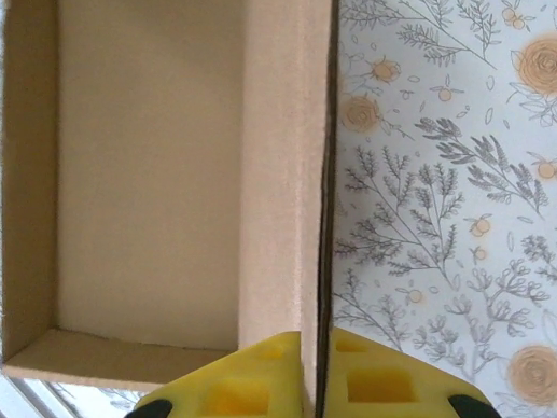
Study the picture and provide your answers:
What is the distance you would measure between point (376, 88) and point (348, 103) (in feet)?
0.078

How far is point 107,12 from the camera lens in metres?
0.289

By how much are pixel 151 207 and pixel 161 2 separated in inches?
5.50

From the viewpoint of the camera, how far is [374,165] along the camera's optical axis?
12.08 inches

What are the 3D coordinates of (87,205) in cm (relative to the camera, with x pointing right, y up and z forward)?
(-13.3, 0.3, 30.1)

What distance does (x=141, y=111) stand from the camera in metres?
0.290

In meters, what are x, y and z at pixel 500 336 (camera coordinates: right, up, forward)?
(0.155, -0.089, 0.287)

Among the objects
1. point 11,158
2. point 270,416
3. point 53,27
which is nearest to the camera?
point 270,416

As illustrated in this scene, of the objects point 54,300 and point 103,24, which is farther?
point 54,300

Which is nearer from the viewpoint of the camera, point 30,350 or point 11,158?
point 11,158

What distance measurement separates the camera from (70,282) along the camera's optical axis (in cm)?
31.0

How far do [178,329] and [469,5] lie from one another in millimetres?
319

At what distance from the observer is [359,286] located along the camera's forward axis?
1.001 feet

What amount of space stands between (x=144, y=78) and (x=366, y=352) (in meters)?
0.263

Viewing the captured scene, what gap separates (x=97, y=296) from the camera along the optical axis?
12.09 inches

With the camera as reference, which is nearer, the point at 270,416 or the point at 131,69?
the point at 270,416

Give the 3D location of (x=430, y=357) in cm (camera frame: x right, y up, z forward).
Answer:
(10.7, -10.4, 29.5)

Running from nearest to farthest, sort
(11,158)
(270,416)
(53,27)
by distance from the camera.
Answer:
(270,416)
(11,158)
(53,27)

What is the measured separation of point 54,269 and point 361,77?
265 mm

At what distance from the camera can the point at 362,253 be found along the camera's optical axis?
306mm

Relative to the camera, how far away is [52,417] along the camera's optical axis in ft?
1.107

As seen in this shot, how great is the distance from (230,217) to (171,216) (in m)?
0.040

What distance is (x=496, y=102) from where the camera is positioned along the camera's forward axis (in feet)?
0.966
